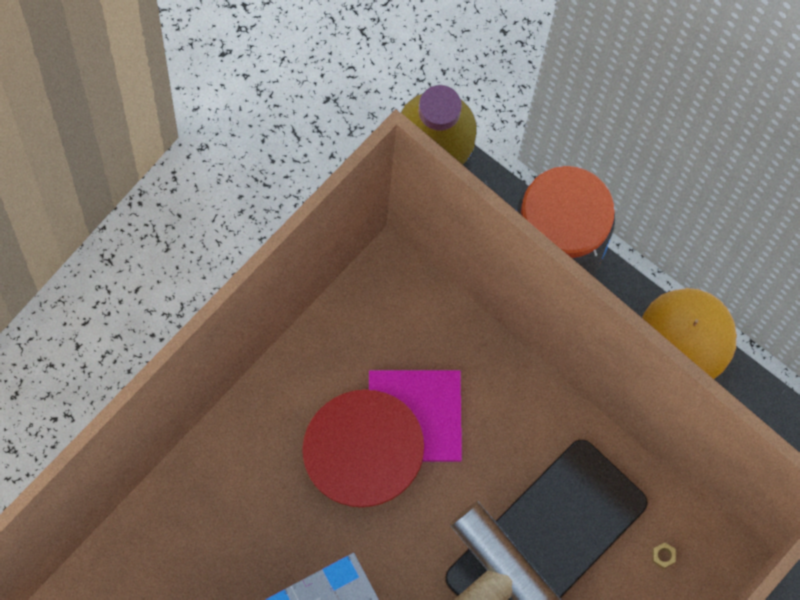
How much distance separates the camera from the coaster @ (363, 448), in centimeters? Just the number.
169
The phone @ (564, 519) — depth, in centimeters? Just the number.
168
Which is the far one, the point at (621, 235) or the nut @ (669, 550)?
point at (621, 235)
Camera-to-point at (365, 534) range, in centimeters? Just the number.
168
Can you tell how far the point at (739, 432) is from the camera, in centimeters? Just the number.
152
Of the point at (535, 551) and the point at (617, 162), which one is farther from the camera?
point at (617, 162)
